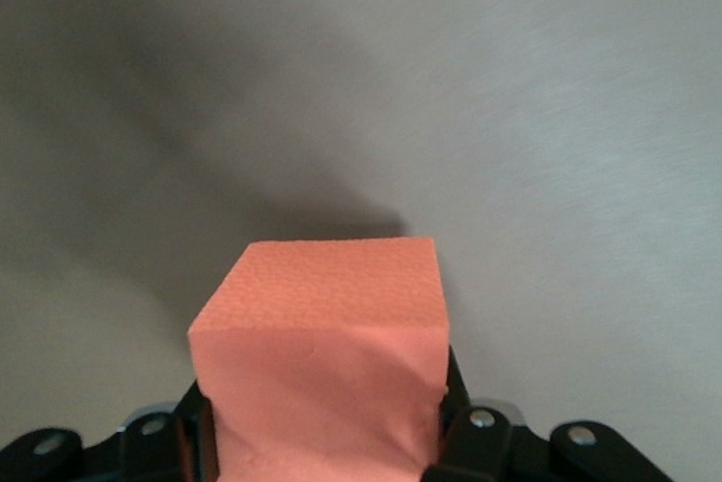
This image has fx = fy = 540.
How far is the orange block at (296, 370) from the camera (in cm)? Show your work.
Actual span ≈ 5.7 cm
Edge pixels: (196, 370), (446, 370)
Apparent span = 446 − 196 = 250 px
Distance from the camera = focal length × actual span ÷ apparent span = 540 × 5.7 ÷ 250 = 12.3 cm
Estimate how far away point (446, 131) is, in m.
0.19
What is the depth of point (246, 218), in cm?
19.3
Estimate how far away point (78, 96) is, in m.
0.19
